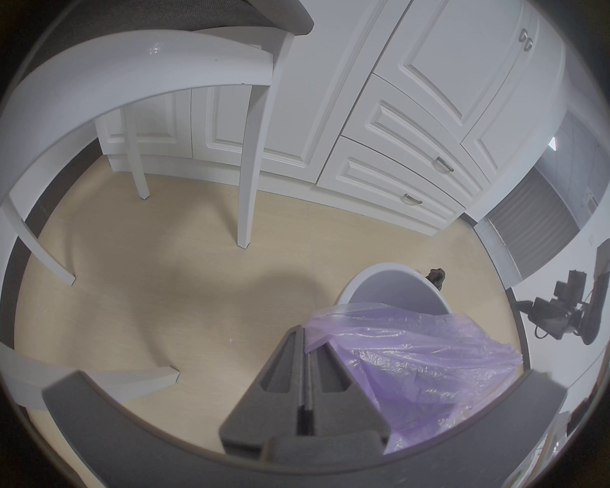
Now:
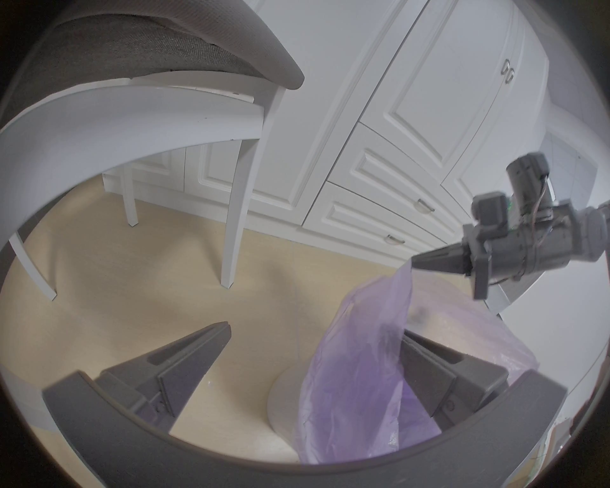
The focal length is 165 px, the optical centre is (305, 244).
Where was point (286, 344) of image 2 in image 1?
[303, 301]
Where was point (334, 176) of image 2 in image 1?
[348, 130]
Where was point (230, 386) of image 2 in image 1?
[250, 343]
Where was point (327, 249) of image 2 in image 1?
[342, 208]
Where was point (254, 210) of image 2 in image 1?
[267, 170]
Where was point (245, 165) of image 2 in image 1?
[256, 114]
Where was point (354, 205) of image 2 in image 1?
[370, 161]
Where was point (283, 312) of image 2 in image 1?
[300, 269]
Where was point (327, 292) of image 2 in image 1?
[343, 250]
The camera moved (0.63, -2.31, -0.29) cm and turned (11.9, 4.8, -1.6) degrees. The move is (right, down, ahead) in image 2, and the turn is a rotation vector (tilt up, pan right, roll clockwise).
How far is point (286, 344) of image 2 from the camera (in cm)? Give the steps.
Same point in image 1: (303, 301)
Lens distortion: too large to triangulate
Depth ≈ 34.7 cm
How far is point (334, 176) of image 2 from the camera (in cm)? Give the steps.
Same point in image 1: (348, 130)
Lens distortion: too large to triangulate
Depth ≈ 45.1 cm
